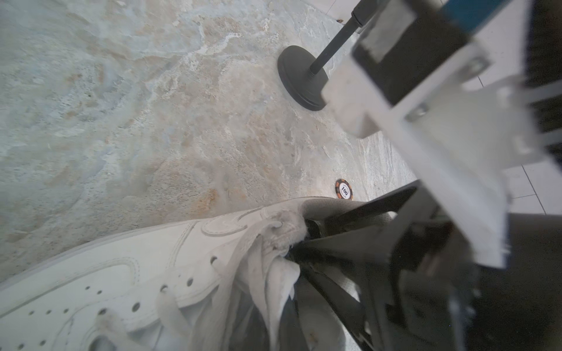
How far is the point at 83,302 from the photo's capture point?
119 mm

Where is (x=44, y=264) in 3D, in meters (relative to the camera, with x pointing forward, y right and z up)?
(0.128, -0.149, -0.049)

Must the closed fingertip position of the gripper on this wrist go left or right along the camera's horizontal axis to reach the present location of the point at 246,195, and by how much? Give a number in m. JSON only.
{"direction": "left", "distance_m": 0.029}

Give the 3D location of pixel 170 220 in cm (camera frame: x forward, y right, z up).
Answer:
(17.0, -8.8, -2.9)

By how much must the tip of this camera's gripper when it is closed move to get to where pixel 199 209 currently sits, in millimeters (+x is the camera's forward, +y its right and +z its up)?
(91, -69, 28)

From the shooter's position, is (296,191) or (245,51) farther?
(245,51)

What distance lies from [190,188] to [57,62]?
0.456 ft

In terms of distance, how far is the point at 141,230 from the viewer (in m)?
0.15

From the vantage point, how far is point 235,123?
0.24 metres

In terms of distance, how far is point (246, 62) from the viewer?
0.28 metres

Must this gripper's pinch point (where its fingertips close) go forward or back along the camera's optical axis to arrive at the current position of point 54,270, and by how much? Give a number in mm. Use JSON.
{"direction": "forward", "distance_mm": 30}

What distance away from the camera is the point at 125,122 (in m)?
0.17

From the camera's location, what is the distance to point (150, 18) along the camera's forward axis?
0.21 meters

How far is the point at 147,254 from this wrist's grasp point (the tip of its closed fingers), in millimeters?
105

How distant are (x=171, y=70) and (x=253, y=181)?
0.14 metres

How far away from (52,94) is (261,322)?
215 mm

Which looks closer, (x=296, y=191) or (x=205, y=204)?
(x=205, y=204)

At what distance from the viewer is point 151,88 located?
0.19 metres

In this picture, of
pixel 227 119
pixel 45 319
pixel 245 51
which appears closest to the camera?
pixel 45 319

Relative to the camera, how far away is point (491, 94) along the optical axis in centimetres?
5.2

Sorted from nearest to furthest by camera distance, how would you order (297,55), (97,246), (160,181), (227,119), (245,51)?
(97,246) < (160,181) < (227,119) < (245,51) < (297,55)

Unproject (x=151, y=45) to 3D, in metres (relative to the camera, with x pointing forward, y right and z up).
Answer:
(0.206, -0.127, 0.137)

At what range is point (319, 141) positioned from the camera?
1.046ft

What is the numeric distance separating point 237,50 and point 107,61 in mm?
156

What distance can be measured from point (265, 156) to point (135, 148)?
133mm

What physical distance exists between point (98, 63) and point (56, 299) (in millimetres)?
177

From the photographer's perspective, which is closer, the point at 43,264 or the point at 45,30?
the point at 43,264
